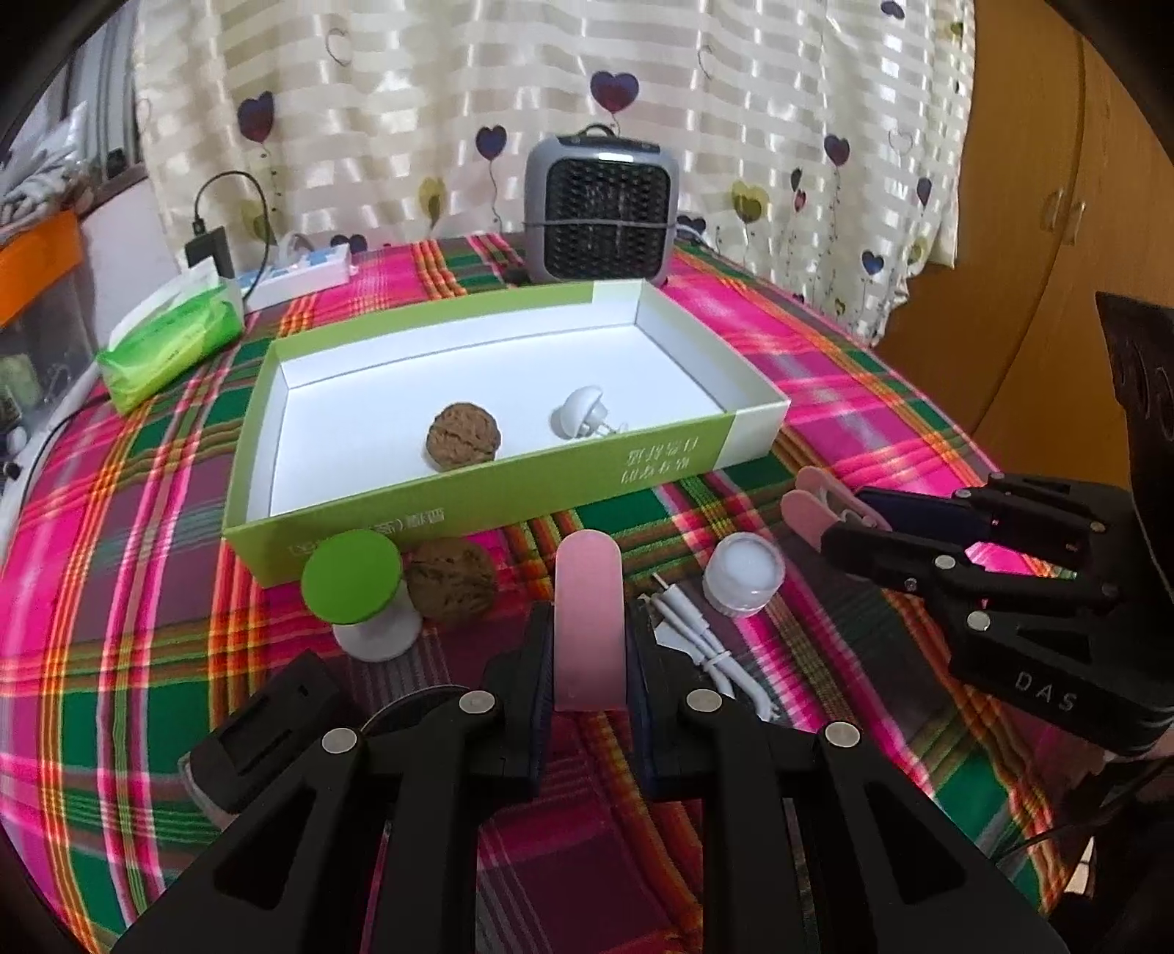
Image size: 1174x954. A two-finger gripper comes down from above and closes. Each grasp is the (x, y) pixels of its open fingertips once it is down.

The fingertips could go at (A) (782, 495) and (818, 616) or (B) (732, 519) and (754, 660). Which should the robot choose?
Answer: B

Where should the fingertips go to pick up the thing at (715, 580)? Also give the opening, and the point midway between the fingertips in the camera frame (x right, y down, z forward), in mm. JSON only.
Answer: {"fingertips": [[684, 548], [792, 618]], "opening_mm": 49, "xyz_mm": [56, 32, 159]}

